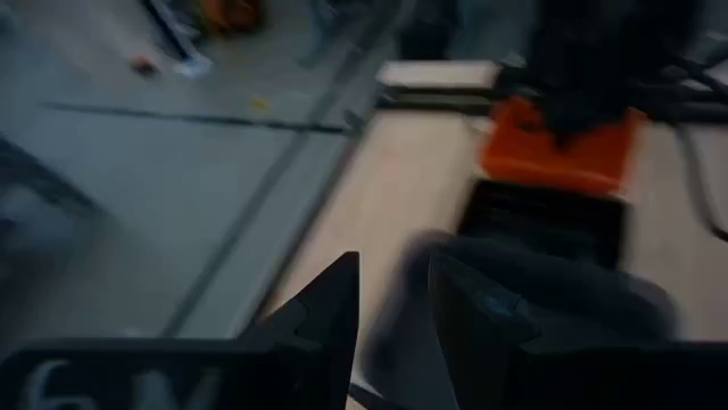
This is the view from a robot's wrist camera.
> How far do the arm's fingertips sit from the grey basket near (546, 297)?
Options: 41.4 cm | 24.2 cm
24.2 cm
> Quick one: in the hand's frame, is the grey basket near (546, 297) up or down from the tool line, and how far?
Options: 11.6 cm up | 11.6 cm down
11.6 cm down
